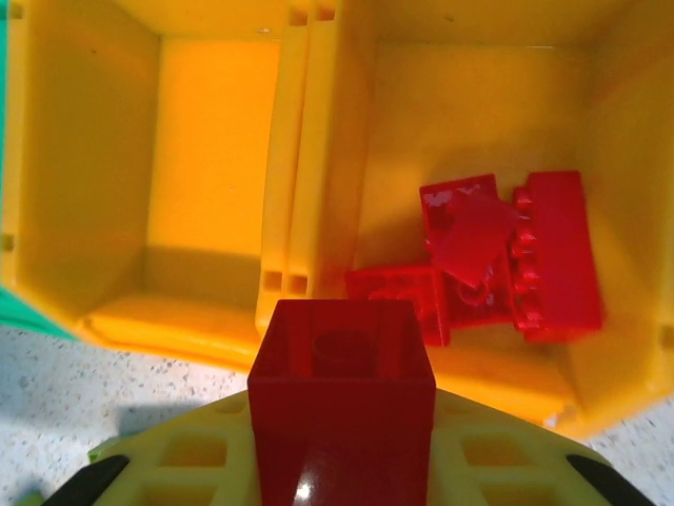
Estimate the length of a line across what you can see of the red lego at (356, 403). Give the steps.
Actual size ≈ 2.9 cm
Endpoints: (250, 403), (433, 403)
Size in pixels = 433 - 250 = 183 px
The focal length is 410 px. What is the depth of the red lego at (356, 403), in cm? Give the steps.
Distance from the camera = focal length * actual size / size in pixels = 410 * 2.9 / 183 = 6.5 cm
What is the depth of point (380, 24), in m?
0.18
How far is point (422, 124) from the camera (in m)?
0.20
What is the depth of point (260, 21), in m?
0.19
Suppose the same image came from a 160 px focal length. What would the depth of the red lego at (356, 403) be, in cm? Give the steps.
Distance from the camera = focal length * actual size / size in pixels = 160 * 2.9 / 183 = 2.5 cm
